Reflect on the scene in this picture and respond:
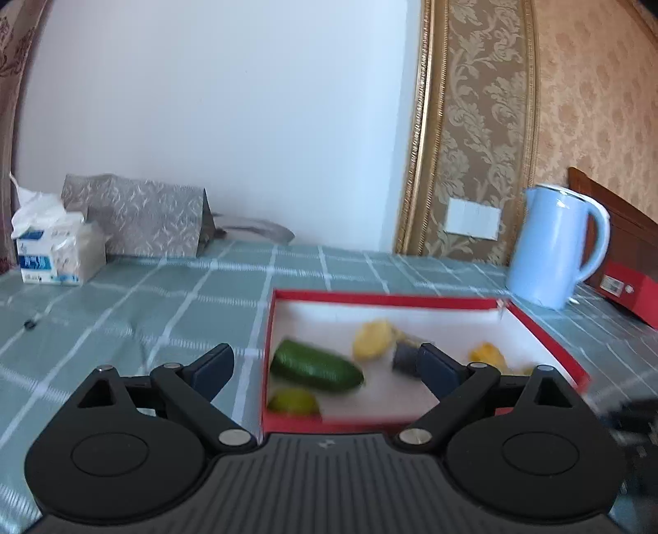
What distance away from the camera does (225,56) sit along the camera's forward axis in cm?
61.4

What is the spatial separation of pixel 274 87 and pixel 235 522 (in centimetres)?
81.3

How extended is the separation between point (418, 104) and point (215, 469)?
75.5 cm

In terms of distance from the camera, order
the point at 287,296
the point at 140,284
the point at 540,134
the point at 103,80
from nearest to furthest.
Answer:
1. the point at 287,296
2. the point at 140,284
3. the point at 103,80
4. the point at 540,134

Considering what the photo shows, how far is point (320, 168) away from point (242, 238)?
11.06 inches

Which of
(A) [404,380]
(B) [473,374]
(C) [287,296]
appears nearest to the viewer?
(B) [473,374]

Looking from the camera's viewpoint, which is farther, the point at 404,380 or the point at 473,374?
the point at 404,380

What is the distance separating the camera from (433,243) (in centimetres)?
74.9

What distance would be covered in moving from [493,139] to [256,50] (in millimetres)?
661

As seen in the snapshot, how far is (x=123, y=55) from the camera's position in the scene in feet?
1.827

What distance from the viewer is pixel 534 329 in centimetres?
31.4

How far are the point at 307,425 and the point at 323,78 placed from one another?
30.26 inches

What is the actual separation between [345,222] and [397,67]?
457mm

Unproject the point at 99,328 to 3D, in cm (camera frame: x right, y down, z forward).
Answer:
(-23.7, 5.8, 25.6)

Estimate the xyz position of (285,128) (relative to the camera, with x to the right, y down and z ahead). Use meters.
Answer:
(-0.099, -0.361, 0.703)

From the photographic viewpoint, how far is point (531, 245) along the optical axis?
499mm

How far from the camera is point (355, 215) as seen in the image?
79.6 cm

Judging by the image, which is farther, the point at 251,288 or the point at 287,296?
the point at 251,288

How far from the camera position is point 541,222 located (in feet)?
1.570

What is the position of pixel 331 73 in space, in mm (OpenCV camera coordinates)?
(16, -509, 664)

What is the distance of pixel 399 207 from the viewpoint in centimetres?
71.0

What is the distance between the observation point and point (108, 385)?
0.240ft

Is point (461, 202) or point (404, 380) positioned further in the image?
point (461, 202)
